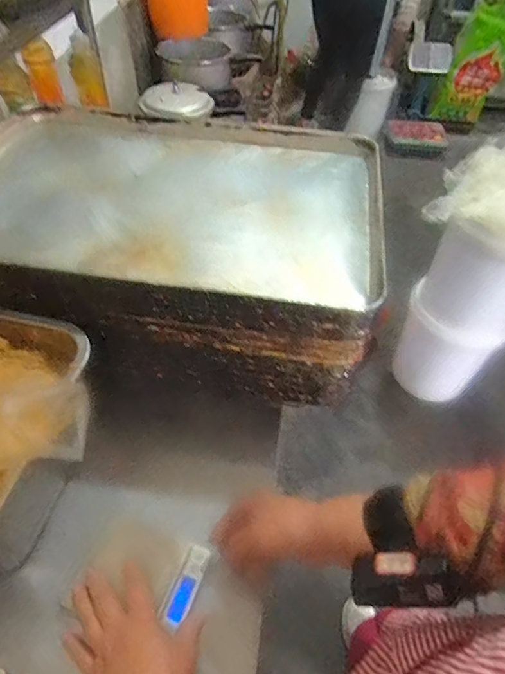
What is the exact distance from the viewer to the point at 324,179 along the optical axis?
673 millimetres

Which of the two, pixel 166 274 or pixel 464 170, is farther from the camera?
pixel 464 170

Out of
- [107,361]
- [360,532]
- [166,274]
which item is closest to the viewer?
[360,532]

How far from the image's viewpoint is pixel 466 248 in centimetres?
115.2

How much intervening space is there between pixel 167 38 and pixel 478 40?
151.5 cm

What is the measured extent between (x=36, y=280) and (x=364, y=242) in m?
0.404

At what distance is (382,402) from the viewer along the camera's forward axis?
1.576m

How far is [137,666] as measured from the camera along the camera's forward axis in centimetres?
37.7

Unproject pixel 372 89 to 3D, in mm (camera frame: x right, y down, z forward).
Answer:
(626, -1284, 2346)

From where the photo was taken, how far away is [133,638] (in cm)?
39.8

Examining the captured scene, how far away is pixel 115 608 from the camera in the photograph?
1.402 feet

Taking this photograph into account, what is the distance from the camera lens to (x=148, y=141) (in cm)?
74.0

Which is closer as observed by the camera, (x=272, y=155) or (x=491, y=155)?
(x=272, y=155)

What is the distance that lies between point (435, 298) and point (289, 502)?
110.0 centimetres

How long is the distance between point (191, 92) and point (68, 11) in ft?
2.734

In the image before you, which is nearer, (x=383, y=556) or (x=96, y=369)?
(x=383, y=556)

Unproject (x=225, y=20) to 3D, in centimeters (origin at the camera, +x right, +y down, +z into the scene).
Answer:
(-13.2, -156.1, 223.2)

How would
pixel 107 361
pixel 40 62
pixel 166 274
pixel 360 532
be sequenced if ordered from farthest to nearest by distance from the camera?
pixel 40 62, pixel 107 361, pixel 166 274, pixel 360 532

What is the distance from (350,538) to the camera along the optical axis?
372mm

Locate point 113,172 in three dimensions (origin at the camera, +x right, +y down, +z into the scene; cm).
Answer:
(-21.0, -24.7, 68.1)

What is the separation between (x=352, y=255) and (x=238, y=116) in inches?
70.12

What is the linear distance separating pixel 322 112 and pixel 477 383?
1879mm

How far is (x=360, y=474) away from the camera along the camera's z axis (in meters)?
1.445
